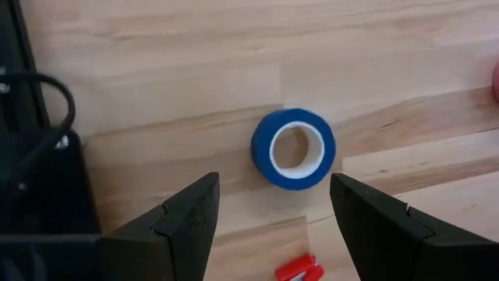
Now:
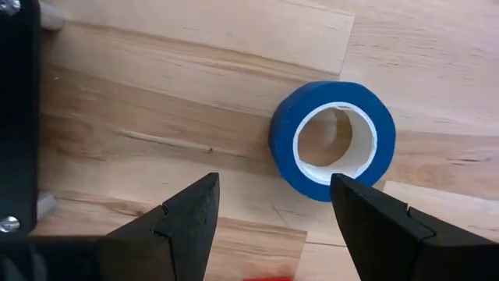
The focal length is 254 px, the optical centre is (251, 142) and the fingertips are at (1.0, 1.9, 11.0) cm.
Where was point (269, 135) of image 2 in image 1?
[252, 159]
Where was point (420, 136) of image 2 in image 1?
[351, 121]
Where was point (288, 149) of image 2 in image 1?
[269, 164]
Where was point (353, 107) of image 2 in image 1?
[300, 123]
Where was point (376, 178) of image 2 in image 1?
[331, 160]
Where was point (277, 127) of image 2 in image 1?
[256, 152]
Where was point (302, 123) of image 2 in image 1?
[272, 144]
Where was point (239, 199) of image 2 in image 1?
[250, 211]
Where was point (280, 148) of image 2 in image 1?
[263, 165]
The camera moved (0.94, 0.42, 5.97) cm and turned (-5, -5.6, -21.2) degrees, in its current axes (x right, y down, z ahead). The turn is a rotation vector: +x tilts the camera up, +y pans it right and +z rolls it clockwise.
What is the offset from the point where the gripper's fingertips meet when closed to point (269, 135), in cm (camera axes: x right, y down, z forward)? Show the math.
Same point in image 1: (252, 159)
Lens distortion: small
Without the rotation = (252, 159) rotated by (5, 5.6, 21.2) degrees = (274, 141)
Shift in y = 141 − 135 = 6 px, too small to triangulate
Estimated depth ≈ 14.9 cm
Right of the camera = (x − centre x) × depth / focal length = (269 − 251) × 14.9 / 254 = 1.1 cm
Down from the camera = (y − centre y) × depth / focal length = (135 − 142) × 14.9 / 254 = -0.4 cm
From the fingertips = (right, down, depth) − fingertips = (1.1, -0.4, 14.9) − (1.0, 1.9, 11.0) = (0.1, -2.3, 3.9) cm
Is that point where the fingertips would close? no
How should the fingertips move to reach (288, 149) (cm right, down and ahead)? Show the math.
Same point in image 1: (269, 164)
Lens distortion: small
Without the rotation = (269, 164) rotated by (5, 5.6, 21.2) degrees = (288, 152)
Shift in y = 152 − 149 = 3 px, too small to triangulate
Estimated depth ≈ 12.7 cm
Right of the camera = (x − centre x) × depth / focal length = (288 − 251) × 12.7 / 254 = 1.8 cm
Down from the camera = (y − centre y) × depth / focal length = (149 − 142) × 12.7 / 254 = 0.3 cm
From the fingertips = (right, down, depth) − fingertips = (1.8, 0.3, 12.7) − (1.0, 1.9, 11.0) = (0.8, -1.6, 1.7) cm
Is that point where the fingertips would close? no
